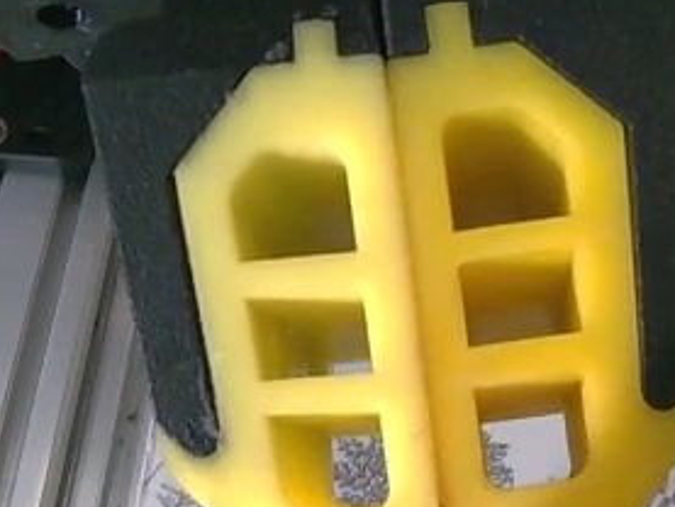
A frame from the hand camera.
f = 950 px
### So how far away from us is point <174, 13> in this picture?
0.090 metres

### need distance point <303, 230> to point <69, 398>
0.237 metres

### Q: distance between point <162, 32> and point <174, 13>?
0.002 metres

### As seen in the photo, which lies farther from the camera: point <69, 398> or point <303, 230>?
point <69, 398>

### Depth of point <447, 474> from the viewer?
0.087 metres

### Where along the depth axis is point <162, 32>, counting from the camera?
0.090 metres

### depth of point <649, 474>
0.086 metres

